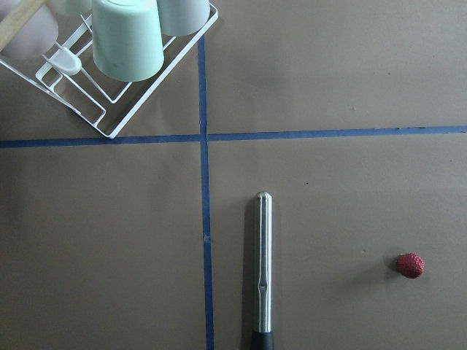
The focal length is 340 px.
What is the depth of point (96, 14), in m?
0.316
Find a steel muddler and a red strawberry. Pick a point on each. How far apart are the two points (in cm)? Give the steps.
Steel muddler: at (262, 269), depth ~ 42.3 cm
Red strawberry: at (410, 265), depth ~ 42.0 cm
Gap across the image ~ 18.4 cm
Depth gap = 42.3 - 42.0 = 0.3 cm
Total distance = sqrt(gap across the image**2 + depth gap**2) = sqrt(18.4**2 + 0.3**2) = 18.4 cm
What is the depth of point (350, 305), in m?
0.439
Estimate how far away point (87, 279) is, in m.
0.435
